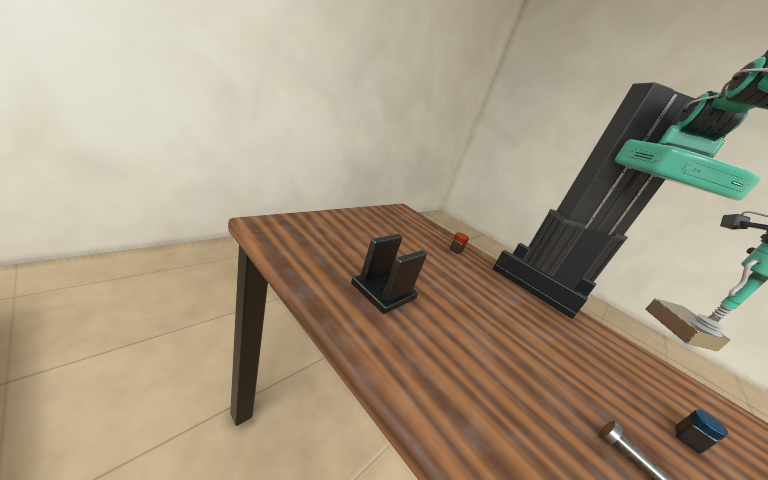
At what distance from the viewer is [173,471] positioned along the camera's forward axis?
82.9 centimetres

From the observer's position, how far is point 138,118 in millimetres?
1317

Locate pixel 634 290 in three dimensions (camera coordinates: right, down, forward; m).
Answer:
(2.262, 0.456, 2.532)

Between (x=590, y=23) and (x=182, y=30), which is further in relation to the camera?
(x=590, y=23)

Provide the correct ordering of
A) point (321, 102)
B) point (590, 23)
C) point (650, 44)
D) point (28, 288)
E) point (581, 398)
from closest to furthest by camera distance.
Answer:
point (581, 398)
point (28, 288)
point (321, 102)
point (650, 44)
point (590, 23)

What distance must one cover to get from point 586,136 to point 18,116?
366.3 cm

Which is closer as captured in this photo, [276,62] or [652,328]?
[276,62]

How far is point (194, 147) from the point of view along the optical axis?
1.526 metres

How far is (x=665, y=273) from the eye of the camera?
2.376 meters

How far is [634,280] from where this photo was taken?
2521 mm

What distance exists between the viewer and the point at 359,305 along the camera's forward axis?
51.3cm

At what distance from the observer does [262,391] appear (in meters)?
1.097

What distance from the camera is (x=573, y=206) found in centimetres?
104.6

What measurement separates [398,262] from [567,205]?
36.44 inches

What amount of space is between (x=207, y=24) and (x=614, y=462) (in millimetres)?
1974

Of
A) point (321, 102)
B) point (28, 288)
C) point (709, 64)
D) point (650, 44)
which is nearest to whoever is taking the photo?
point (28, 288)

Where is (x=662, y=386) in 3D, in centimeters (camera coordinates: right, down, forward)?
(54.9, 28.9, 55.3)

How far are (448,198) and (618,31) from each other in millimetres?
2122

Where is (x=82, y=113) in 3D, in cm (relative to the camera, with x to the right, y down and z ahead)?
(-128.1, -53.7, 119.1)

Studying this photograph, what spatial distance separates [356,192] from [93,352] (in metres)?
1.915

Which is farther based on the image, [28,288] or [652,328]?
[652,328]

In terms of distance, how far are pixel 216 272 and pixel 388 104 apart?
1.766 meters

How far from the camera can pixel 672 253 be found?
7.642 ft
